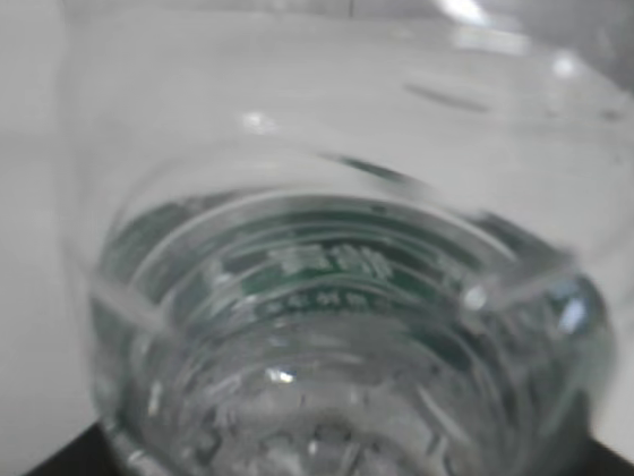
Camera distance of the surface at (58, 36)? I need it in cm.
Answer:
Its depth is about 43.1cm.
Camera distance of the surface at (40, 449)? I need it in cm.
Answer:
I'd estimate 14.5cm.
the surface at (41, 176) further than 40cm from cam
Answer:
Nope
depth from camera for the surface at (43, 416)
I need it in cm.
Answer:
15.3cm or so.
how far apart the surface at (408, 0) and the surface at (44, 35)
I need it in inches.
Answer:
Roughly 14.9in in a straight line.
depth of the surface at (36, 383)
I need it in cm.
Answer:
Estimated at 16.2cm.
